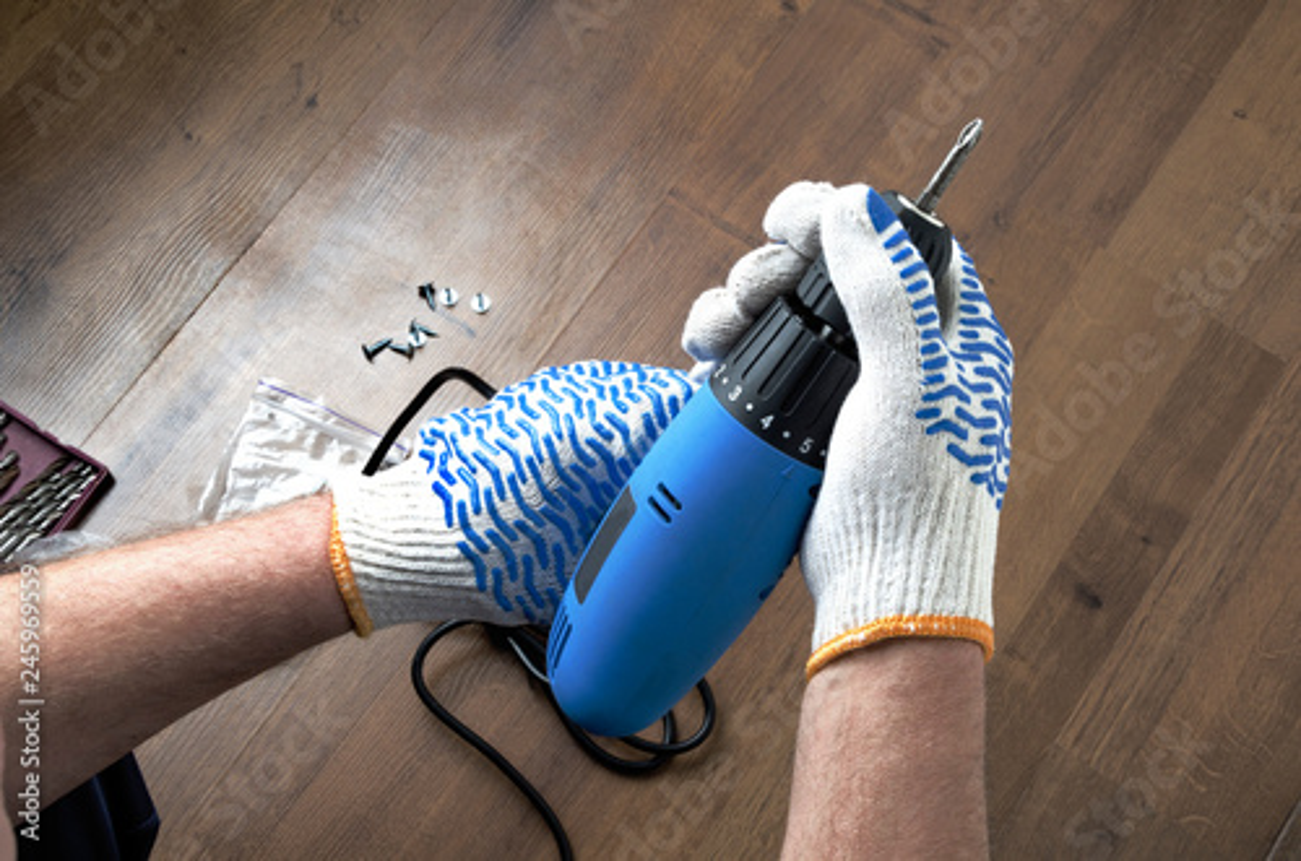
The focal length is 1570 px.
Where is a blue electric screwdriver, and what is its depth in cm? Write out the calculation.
Location: (719, 500)
Edge pixels: (578, 719), (974, 120)
Apparent span = √((974 − 578)² + (719 − 120)²) = 718 px
Real span ≈ 31.1 cm
Distance from the camera = focal length × real span / apparent span = 1570 × 31.1 / 718 = 68.0 cm
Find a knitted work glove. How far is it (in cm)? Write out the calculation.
Location: (893, 427)
Edge pixels: (846, 188), (935, 635)
Apparent span = √((935 − 846)² + (635 − 188)²) = 456 px
Real span ≈ 19.3 cm
Distance from the camera = focal length × real span / apparent span = 1570 × 19.3 / 456 = 66.4 cm
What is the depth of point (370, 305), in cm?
95.3
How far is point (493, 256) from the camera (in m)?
0.963
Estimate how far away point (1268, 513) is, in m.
0.925
